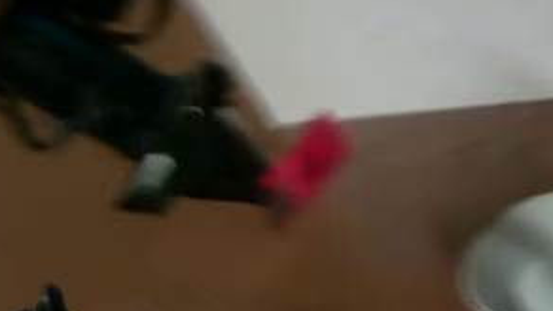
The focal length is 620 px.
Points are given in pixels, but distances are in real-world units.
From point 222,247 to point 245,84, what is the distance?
1.245 feet

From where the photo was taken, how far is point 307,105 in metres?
1.082

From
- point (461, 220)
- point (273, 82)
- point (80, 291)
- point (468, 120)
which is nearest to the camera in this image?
point (461, 220)

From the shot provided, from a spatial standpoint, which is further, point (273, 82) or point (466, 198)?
point (273, 82)

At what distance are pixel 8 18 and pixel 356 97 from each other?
0.684 meters

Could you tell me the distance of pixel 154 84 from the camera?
362 mm

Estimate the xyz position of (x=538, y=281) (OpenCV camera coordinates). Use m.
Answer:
(0.191, 0.092, 0.430)

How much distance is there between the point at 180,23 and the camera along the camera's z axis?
1099 mm

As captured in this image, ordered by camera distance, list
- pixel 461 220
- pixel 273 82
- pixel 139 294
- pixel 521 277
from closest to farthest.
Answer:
pixel 521 277, pixel 461 220, pixel 139 294, pixel 273 82

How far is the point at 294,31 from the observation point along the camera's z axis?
967mm

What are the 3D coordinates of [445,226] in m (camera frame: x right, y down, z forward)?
(0.175, 0.073, 0.621)

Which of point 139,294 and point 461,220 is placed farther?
point 139,294

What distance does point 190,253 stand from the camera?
935 millimetres

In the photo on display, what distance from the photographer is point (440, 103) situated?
2.754 ft

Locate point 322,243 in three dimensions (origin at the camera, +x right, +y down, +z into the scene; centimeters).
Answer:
(5.8, 10.3, 73.7)

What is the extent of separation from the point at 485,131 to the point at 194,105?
1.545 ft

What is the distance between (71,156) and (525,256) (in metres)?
0.754

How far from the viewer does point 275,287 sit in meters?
0.720

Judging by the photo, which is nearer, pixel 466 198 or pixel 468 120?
pixel 466 198

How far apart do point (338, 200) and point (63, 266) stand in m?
0.454

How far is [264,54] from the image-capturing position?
1070 millimetres

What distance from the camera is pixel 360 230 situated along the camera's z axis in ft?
2.334

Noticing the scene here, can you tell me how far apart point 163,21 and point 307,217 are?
486 millimetres
